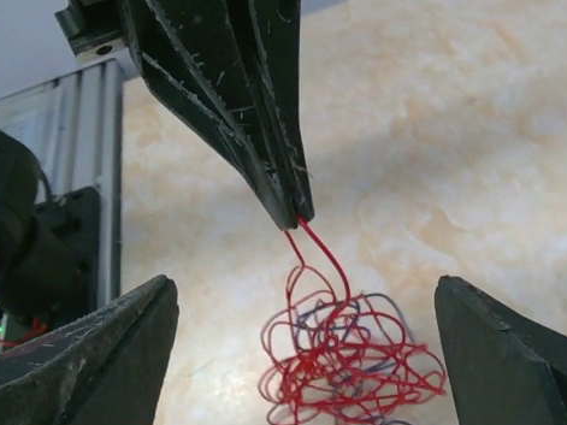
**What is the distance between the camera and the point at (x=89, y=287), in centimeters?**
Approximately 41.4 centimeters.

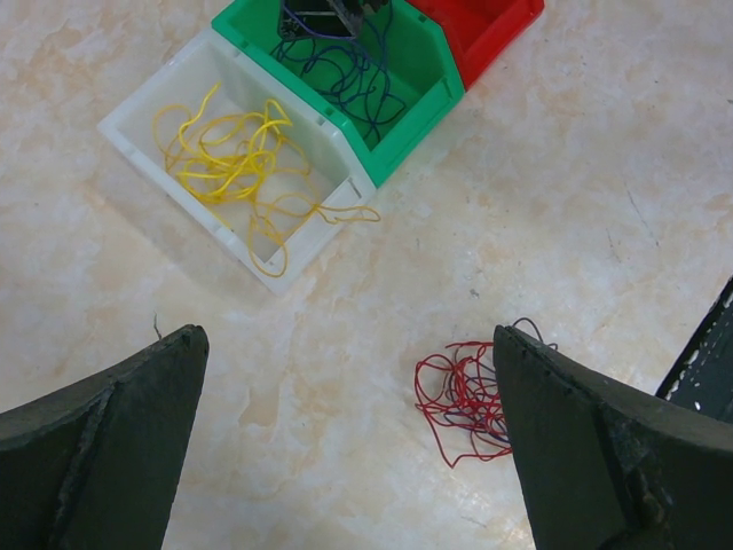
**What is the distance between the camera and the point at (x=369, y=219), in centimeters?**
Approximately 43.6 centimeters.

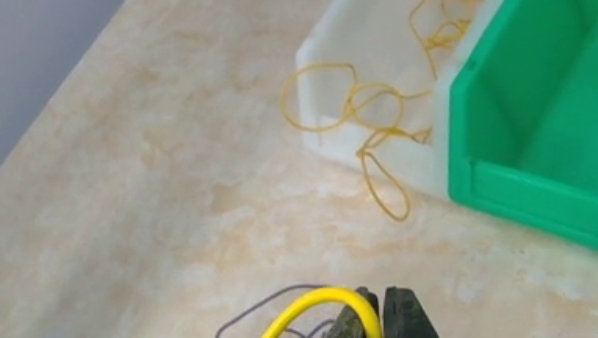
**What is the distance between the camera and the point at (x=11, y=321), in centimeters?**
Approximately 58.4 centimeters.

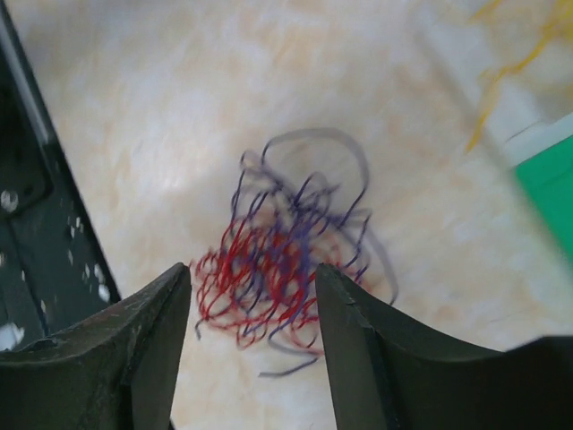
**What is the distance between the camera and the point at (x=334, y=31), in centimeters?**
Approximately 30.3 centimeters.

